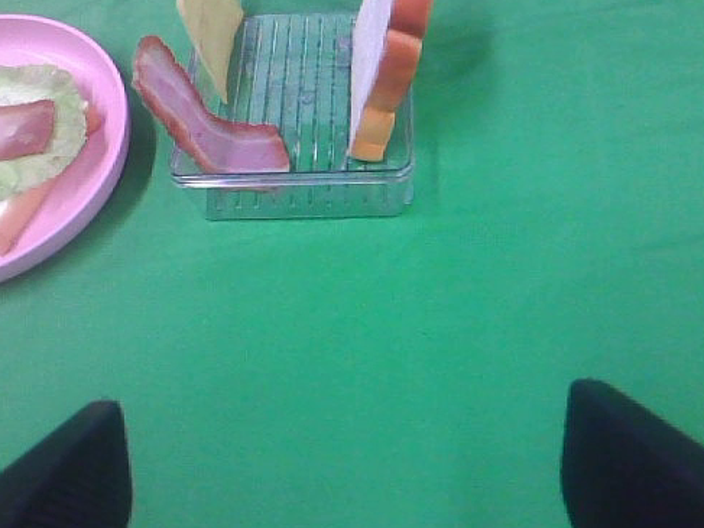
Camera distance of pixel (639, 317) in inches?

14.9 inches.

What is the depth value of pixel (93, 58) in inches?

18.1 inches.

Who's farther from the camera here, pixel (182, 514) or pixel (547, 259)?

Pixel (547, 259).

